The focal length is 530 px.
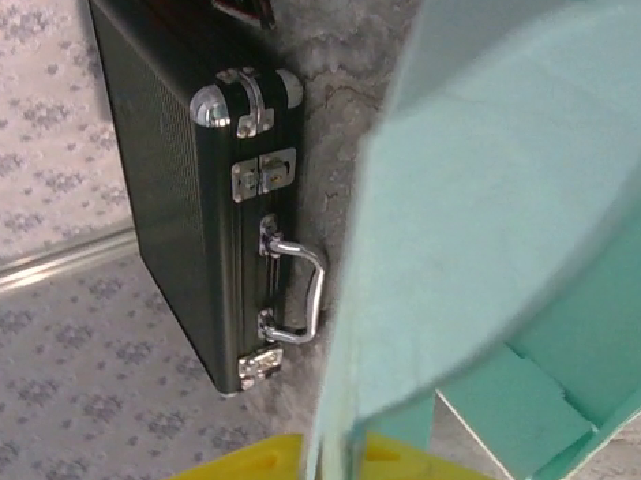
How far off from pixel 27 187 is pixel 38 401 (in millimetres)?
280

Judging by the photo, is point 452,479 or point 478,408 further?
point 478,408

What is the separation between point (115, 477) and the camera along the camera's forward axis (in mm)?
648

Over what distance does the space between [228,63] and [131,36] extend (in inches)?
3.08

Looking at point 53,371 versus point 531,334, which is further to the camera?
point 53,371

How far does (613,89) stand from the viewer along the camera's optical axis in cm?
15.7

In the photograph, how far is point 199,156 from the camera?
0.947ft

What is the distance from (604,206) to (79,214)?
753 millimetres

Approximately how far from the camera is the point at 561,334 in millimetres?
168

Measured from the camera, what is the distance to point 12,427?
0.661m

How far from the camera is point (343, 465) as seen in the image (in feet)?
0.253

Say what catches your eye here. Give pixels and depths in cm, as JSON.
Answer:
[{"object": "paper box", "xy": [517, 201], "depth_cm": 18.7}]

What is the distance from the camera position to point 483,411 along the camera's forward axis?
18.8cm

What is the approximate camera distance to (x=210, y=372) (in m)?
0.461

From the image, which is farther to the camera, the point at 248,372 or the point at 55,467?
the point at 55,467

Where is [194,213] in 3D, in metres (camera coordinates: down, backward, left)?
(-0.017, -0.336, 0.080)

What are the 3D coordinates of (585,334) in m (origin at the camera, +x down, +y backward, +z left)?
(0.029, -0.161, -0.081)

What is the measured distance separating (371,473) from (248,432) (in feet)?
2.239
